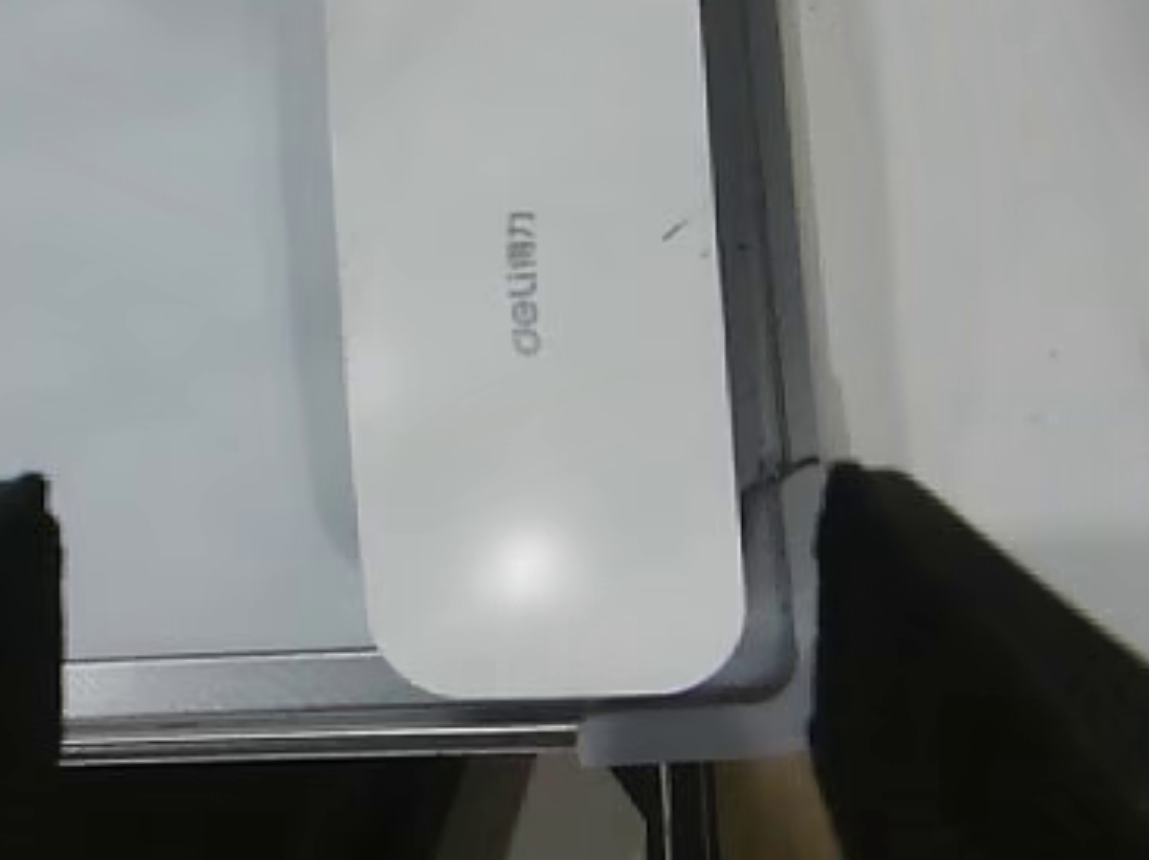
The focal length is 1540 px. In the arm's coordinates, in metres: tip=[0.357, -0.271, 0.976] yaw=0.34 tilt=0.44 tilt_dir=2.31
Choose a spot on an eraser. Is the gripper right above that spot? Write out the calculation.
Eraser: at (532, 337)
Going straight down, the gripper lands at: (558, 388)
Gap right in the picture ≈ -0.005 m
Gap up in the picture ≈ 0.008 m
Picture right, in the arm's axes = (cos(yaw), sin(yaw)) = (cos(0.34), sin(0.34)) = (0.943, 0.333)
Picture up, in the arm's axes = (-sin(yaw), cos(yaw)) = (-0.333, 0.943)
Move = gap right * picture right + gap up * picture up = -0.005 * (0.943, 0.333) + 0.008 * (-0.333, 0.943) = (-0.007, 0.006) m
New position = tip + move = (0.357, -0.271) + (-0.007, 0.006) = (0.350, -0.265) m
Distance to move = sqrt((-0.007)^2 + 0.006^2) = 0.009 m
Lined up (within 0.02 m)? 0.009 < 0.02, so yes
